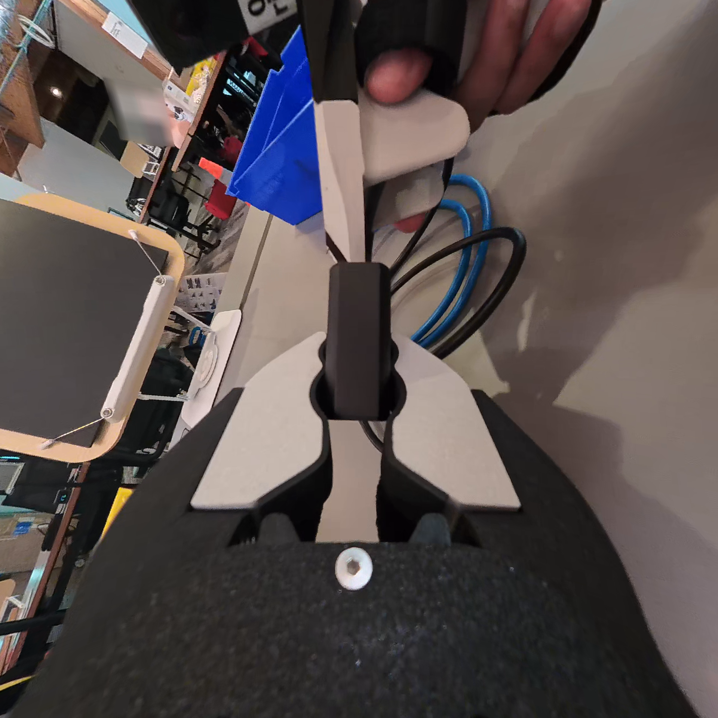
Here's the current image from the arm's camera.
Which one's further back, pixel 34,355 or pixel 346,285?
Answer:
pixel 34,355
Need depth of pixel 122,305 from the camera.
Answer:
0.418 meters
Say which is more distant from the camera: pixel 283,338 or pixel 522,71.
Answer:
pixel 283,338
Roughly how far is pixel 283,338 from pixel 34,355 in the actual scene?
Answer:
0.327 meters
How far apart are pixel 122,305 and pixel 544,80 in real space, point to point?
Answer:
0.502 meters
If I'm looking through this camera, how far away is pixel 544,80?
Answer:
0.132 meters
